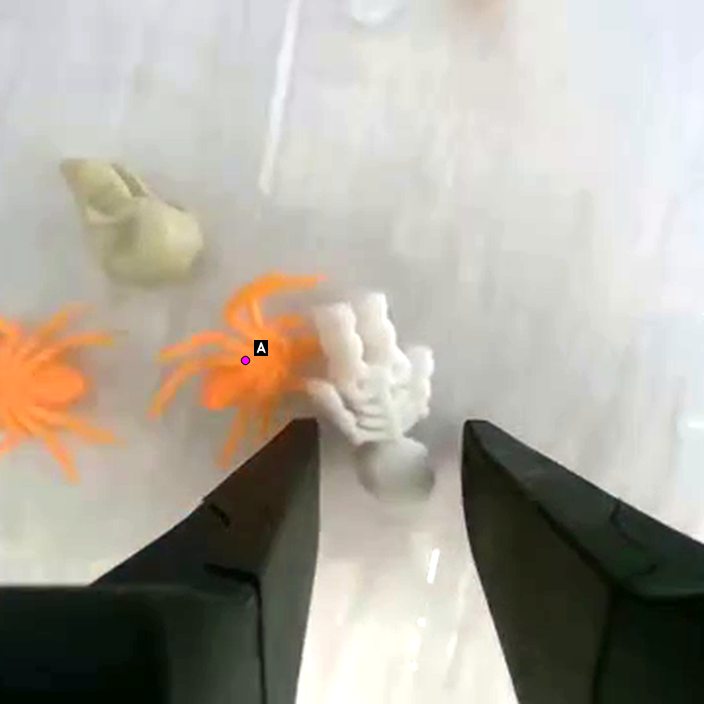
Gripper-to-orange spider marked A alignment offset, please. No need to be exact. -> 3 cm to the left; 1 cm up
